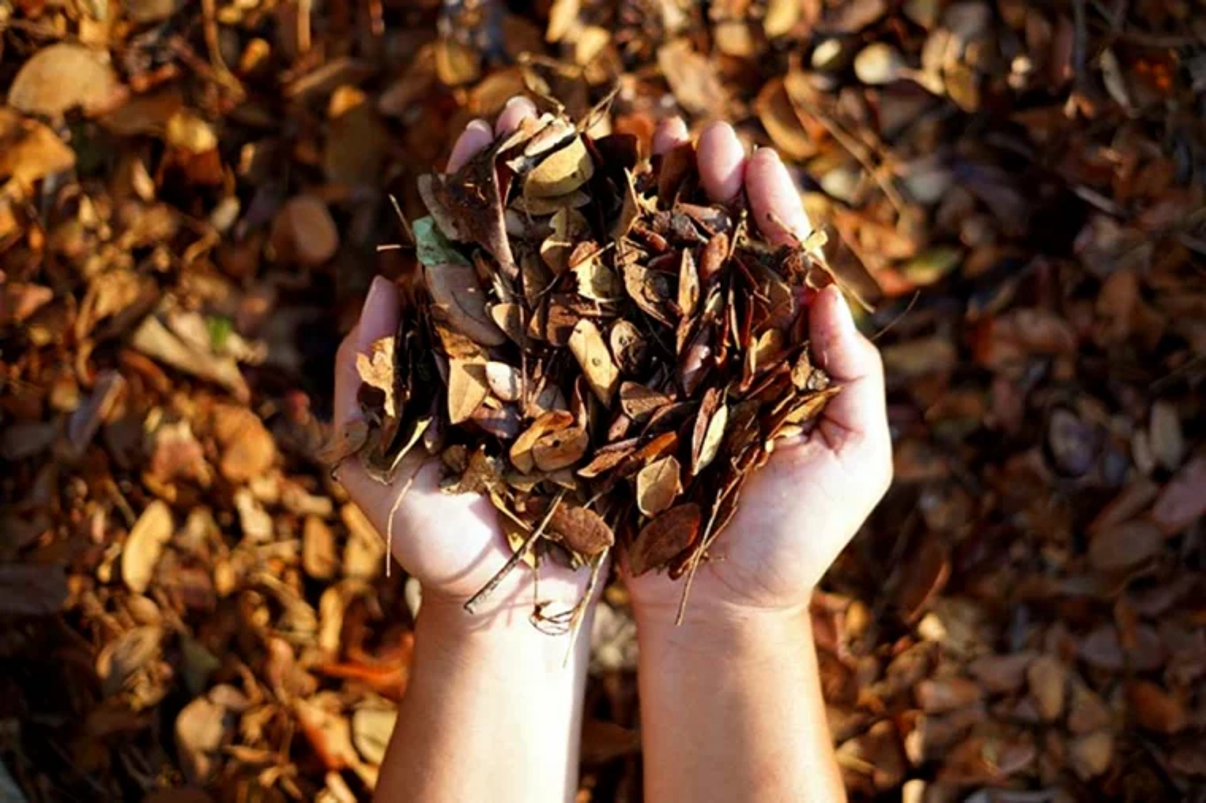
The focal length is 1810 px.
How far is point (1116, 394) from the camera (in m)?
0.695
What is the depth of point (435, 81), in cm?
68.3
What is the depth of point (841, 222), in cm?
68.6
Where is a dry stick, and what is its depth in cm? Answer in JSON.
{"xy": [513, 559], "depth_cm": 56.2}
